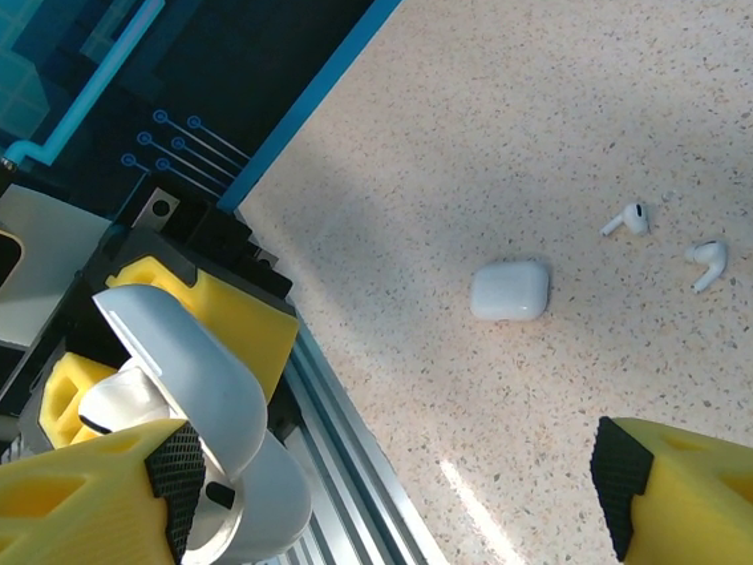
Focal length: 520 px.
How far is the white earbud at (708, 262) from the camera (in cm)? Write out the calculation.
Physical size ≈ 2.3 cm
Edge pixels: (704, 244), (713, 281)
Size in the image = sqrt((713 - 704)^2 + (281 - 244)^2) = 38 px
Depth = focal length * physical size / size in the image = 520 * 2.3 / 38 = 31.5 cm
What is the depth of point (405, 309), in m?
0.46
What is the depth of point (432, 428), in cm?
39.2
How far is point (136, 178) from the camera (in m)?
0.71
